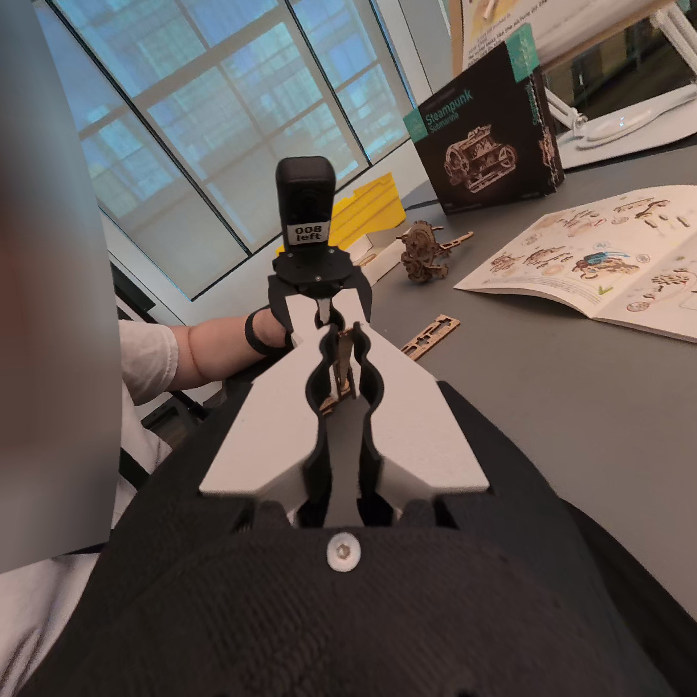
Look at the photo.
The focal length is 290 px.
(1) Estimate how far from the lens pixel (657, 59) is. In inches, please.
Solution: It's roughly 108.2in from the lens.
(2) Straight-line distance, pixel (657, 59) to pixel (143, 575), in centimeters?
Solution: Roughly 485.1cm.
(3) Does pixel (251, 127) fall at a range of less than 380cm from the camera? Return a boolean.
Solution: True
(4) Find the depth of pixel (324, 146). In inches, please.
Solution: Its depth is about 111.4in.
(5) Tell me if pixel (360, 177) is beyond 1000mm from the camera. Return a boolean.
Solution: True
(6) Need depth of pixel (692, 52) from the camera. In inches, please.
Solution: It's roughly 11.9in from the lens.
